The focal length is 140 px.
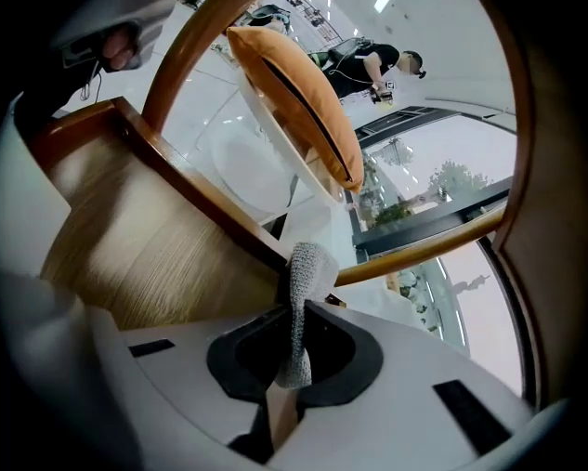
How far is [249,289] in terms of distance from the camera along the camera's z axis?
9.5 centimetres

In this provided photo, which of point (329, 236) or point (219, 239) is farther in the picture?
point (329, 236)

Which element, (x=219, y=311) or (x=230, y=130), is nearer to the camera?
(x=219, y=311)

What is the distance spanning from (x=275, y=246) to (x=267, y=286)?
0.108 feet

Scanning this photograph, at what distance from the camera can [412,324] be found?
0.723 ft

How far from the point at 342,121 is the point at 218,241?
36.0 cm

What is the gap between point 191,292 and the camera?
2.59 inches

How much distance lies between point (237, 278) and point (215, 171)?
1.425 ft

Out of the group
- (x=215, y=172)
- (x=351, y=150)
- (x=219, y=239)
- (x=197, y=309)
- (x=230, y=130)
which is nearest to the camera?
(x=197, y=309)

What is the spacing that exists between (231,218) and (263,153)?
667 mm

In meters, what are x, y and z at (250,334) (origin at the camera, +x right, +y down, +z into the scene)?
(-0.023, 0.052, 0.063)

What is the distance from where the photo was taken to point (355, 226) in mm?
768

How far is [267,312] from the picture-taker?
0.287ft

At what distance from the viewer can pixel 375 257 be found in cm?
69.3

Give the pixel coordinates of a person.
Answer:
(372,63)

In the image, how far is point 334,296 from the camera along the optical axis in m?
0.150

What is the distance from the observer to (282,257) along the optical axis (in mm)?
108

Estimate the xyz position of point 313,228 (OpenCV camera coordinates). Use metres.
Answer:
(0.081, -0.027, 0.578)

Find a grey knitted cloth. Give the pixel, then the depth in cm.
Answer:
[301,285], 10.2 cm
